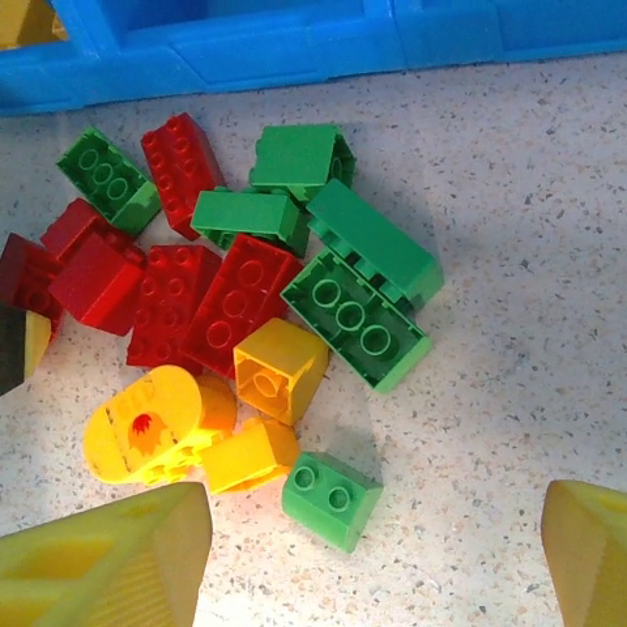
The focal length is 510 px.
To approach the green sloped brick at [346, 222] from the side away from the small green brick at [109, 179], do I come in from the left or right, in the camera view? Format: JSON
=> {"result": "right"}
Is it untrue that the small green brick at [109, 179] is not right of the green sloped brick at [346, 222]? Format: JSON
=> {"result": "no"}
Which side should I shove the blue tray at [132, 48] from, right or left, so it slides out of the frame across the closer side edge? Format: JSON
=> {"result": "right"}
